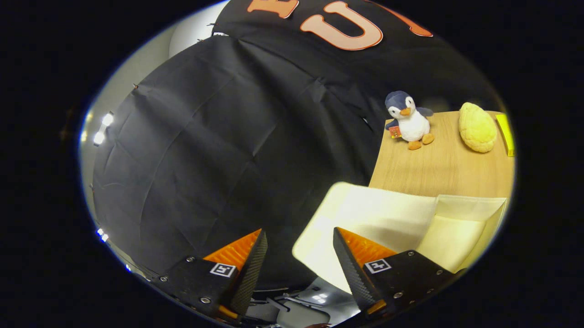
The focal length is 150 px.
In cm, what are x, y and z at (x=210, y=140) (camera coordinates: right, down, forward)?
(-34.7, -13.6, 51.9)

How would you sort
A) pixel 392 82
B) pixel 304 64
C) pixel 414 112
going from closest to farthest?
pixel 414 112 < pixel 392 82 < pixel 304 64

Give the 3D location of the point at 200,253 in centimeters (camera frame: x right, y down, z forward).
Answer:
(-46.4, 45.8, 49.1)

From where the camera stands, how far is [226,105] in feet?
1.76

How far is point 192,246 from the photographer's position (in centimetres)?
47.8

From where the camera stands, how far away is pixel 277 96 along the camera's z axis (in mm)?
647

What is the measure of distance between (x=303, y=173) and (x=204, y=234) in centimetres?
58.6

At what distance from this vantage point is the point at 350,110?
0.72 m

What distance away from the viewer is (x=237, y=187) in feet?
1.93

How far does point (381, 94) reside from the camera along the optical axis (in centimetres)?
55.8

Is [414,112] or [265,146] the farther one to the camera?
[265,146]

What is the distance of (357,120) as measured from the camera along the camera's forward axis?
2.464 ft

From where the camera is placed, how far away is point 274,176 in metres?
0.67

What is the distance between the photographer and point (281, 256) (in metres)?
0.70

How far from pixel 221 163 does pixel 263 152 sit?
0.19m

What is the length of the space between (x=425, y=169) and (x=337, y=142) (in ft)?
1.67

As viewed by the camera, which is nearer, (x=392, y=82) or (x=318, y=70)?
(x=392, y=82)

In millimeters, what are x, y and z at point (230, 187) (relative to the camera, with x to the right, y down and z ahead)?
(-278, 85, 575)

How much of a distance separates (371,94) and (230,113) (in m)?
0.67

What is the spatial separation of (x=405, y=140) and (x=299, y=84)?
0.58 m

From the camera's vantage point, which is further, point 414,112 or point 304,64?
point 304,64

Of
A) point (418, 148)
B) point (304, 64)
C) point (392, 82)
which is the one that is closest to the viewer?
point (418, 148)

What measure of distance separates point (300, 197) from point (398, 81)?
0.80m
